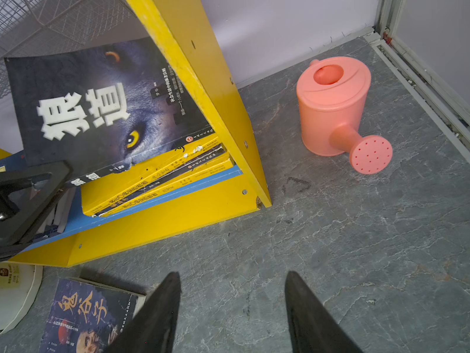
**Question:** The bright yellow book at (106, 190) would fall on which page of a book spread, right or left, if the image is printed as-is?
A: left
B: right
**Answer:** A

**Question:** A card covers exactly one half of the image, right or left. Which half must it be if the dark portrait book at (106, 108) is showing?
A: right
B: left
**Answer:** A

